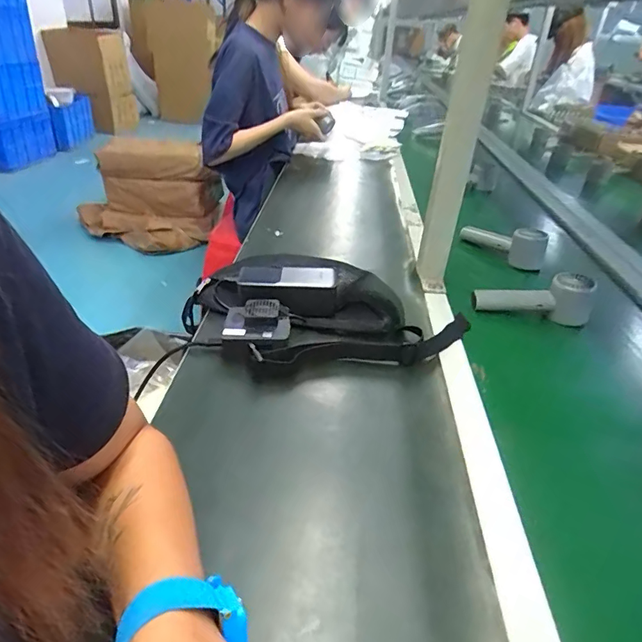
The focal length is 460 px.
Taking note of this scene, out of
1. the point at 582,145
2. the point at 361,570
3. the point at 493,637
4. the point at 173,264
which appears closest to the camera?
the point at 493,637

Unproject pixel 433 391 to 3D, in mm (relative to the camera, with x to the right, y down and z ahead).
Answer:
(121, 75, 498)

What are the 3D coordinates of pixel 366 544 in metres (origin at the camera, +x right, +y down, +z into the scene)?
(0.036, 0.176, 0.365)

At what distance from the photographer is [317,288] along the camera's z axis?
599mm

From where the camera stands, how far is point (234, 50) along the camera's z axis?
1277 millimetres

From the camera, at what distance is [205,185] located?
9.008 feet

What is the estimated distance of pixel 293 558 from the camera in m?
0.35

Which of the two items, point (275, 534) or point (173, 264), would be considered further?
point (173, 264)

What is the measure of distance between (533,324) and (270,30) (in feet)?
3.70

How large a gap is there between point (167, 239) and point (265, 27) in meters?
1.44

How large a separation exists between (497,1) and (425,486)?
1.669 ft

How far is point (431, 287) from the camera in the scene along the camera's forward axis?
2.335 ft

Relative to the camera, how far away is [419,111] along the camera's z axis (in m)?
2.18

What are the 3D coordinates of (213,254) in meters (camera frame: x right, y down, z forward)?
(-0.370, -0.229, 1.587)

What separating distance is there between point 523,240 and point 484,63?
297 millimetres

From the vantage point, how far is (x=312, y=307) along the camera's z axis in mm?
622

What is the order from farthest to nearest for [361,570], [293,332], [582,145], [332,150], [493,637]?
1. [582,145]
2. [332,150]
3. [293,332]
4. [361,570]
5. [493,637]

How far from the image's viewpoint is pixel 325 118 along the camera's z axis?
4.624ft

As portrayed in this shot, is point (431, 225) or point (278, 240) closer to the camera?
point (431, 225)

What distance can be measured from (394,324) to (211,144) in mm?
884

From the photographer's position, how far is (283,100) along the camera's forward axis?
1.38 metres

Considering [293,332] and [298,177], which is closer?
[293,332]

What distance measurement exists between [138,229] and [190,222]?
28.1cm
